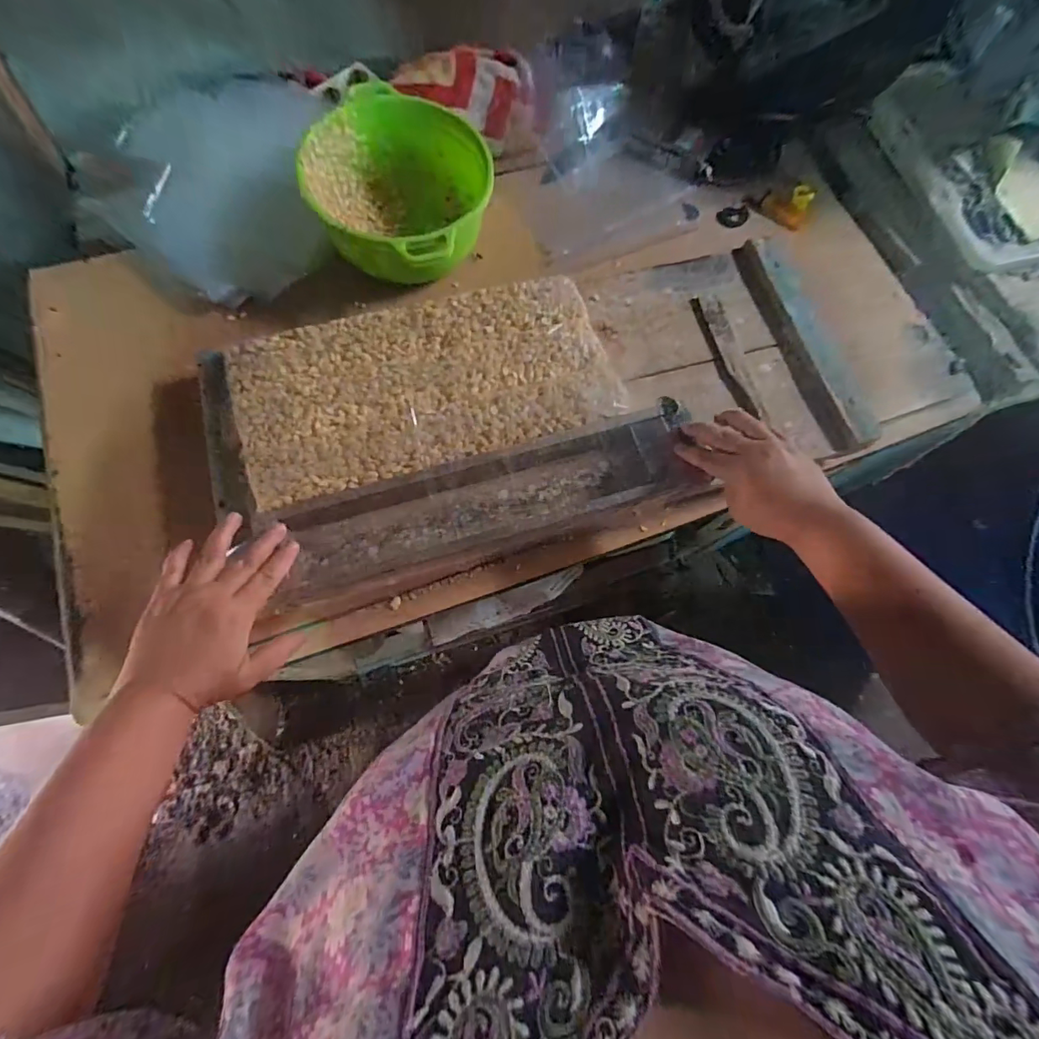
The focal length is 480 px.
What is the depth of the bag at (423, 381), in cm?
48.0
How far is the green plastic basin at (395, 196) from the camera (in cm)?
57.1
